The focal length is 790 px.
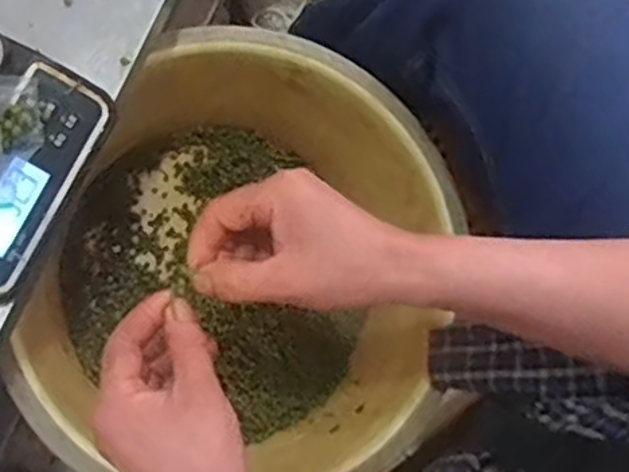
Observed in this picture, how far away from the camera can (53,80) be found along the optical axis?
19.20 inches

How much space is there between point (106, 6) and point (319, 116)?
0.23 m

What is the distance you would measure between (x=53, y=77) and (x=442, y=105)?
292 mm

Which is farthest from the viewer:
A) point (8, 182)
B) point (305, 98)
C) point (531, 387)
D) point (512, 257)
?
point (305, 98)

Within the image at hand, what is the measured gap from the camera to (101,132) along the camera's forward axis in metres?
0.50

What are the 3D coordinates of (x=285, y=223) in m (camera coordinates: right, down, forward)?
(-0.016, -0.007, 0.426)

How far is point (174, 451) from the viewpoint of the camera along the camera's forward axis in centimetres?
38.7

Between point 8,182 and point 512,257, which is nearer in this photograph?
point 512,257

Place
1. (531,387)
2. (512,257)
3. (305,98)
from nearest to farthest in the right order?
(512,257) → (531,387) → (305,98)

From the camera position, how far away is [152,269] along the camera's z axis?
2.400ft

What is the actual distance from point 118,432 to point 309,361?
0.35 meters

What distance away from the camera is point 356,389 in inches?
27.57

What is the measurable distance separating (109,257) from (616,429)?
1.459 ft

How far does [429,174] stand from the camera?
653 mm

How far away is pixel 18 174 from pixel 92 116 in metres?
0.06

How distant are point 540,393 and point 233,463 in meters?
0.24

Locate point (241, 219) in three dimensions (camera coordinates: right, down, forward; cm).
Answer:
(-4.1, -0.9, 43.7)

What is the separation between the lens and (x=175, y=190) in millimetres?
750

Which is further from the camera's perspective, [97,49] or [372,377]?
[372,377]

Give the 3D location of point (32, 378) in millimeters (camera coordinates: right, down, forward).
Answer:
(-204, 103, 561)

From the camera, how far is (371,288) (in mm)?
427

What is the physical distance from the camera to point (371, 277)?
1.399ft
